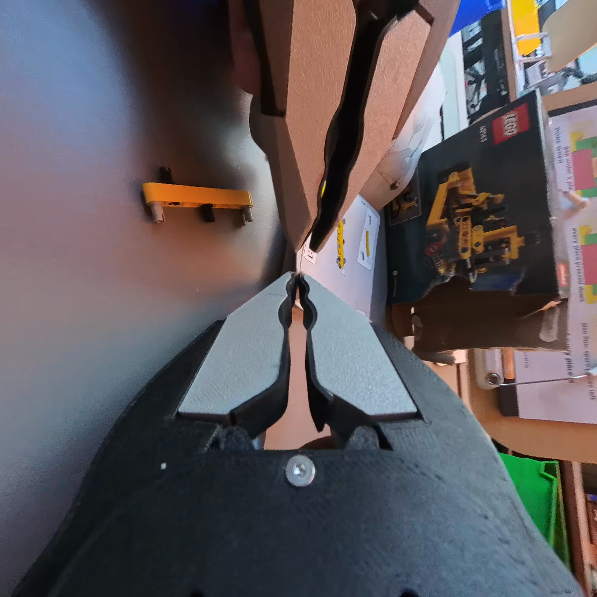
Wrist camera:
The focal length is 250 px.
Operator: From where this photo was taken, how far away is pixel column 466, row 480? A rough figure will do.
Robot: 5 cm
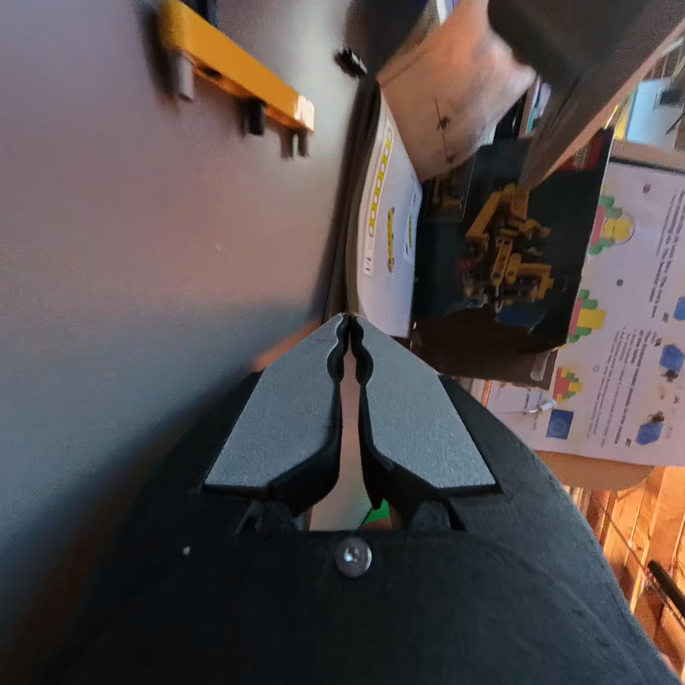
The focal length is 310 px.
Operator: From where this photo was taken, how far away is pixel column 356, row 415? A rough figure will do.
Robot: 22 cm
